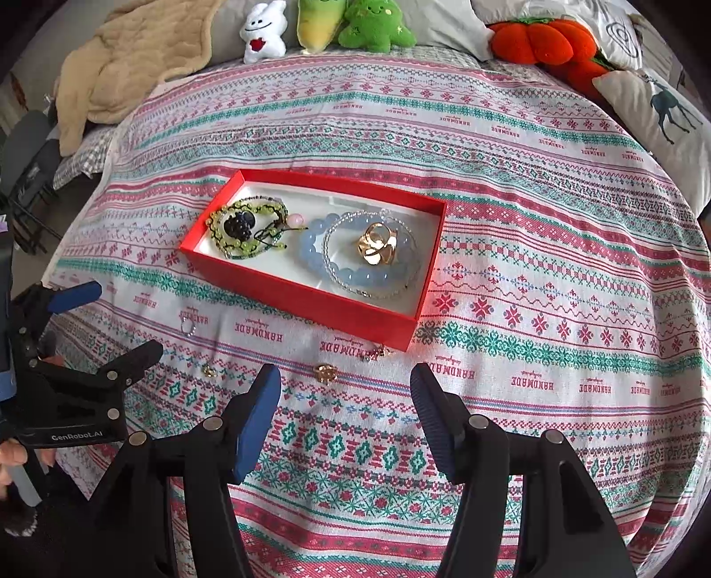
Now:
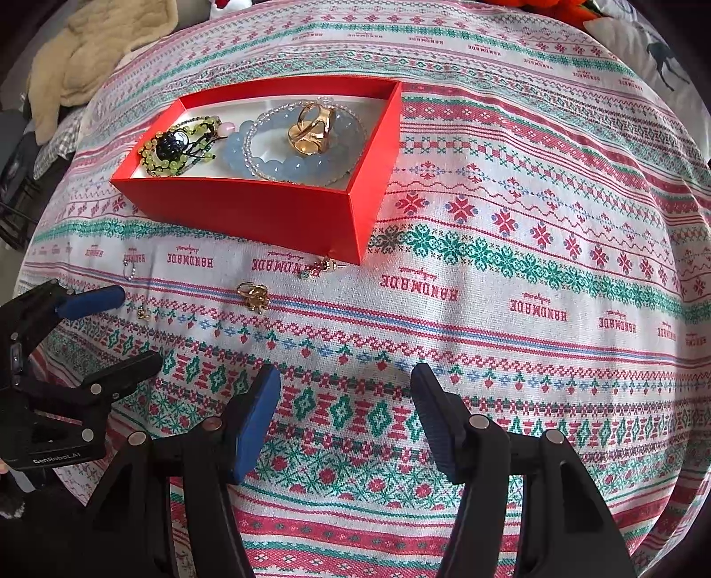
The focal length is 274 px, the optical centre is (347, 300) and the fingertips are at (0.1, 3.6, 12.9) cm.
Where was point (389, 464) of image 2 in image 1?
[424, 493]
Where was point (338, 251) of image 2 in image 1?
[391, 341]
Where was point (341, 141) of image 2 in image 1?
[401, 257]
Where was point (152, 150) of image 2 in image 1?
[219, 223]
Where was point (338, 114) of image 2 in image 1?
[399, 231]
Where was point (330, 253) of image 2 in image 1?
[384, 342]
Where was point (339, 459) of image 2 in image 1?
[389, 490]
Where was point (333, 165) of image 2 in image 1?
[395, 279]
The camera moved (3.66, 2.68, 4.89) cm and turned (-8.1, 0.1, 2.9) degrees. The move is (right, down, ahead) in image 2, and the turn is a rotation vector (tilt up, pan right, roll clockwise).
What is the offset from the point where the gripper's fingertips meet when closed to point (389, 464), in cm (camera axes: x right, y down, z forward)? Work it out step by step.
Match in image 1: (424, 493)
Lens distortion: too large to triangulate
Estimated depth ≈ 11.0 cm
Right of the camera ≈ 2.0 cm
Down from the camera ≈ 7.7 cm
From the fingertips = (right, down, depth) − fingertips = (2.0, 7.7, 11.0) − (0.1, 3.6, 12.9) = (1.9, 4.1, -1.9) cm
Is that point where the fingertips would close? no
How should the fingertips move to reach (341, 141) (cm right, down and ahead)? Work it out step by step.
Match in image 1: (401, 257)
Lens distortion: too large to triangulate
Estimated depth ≈ 12.6 cm
Right of the camera ≈ -0.4 cm
Down from the camera ≈ -8.3 cm
From the fingertips = (right, down, depth) − fingertips = (-0.4, -8.3, 12.6) − (0.1, 3.6, 12.9) = (-0.5, -11.9, -0.3) cm
Is that point where the fingertips would close? no
